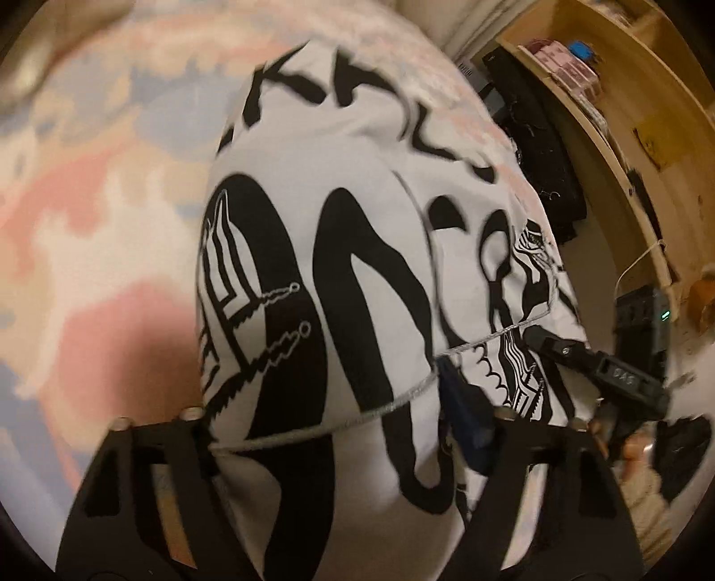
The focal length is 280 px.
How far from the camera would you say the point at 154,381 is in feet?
0.30

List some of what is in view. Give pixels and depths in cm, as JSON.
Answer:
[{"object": "silver stitched hem", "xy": [320, 431], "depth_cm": 6.0}]

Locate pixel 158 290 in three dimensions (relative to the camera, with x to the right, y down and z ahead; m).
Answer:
(-0.087, 0.003, 0.102)

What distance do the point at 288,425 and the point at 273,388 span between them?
1.0cm

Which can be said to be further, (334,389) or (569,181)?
(569,181)

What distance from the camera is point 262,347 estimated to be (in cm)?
6.9

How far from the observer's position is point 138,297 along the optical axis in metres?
0.10

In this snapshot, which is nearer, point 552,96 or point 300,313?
point 300,313

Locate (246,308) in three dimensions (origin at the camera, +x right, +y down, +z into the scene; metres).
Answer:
(-0.030, 0.007, 0.074)

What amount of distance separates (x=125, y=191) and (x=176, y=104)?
3.30 inches

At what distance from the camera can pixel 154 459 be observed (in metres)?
0.05

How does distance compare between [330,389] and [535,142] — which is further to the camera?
[535,142]

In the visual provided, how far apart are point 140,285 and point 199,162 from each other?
3.16 inches

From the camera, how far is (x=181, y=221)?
4.62 inches

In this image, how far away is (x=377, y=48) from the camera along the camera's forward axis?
1.211 feet

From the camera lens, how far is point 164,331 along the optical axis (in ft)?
0.33

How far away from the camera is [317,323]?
0.231 feet

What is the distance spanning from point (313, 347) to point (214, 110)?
184 millimetres
